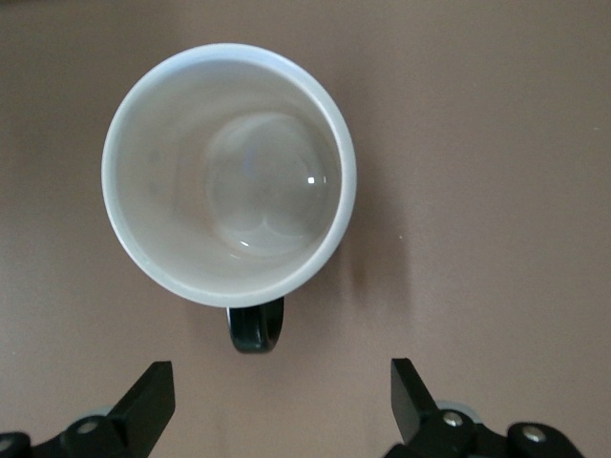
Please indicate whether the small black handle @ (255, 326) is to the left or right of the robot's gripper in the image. left
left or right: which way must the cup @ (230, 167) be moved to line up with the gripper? right
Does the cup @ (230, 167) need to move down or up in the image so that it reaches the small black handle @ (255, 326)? down
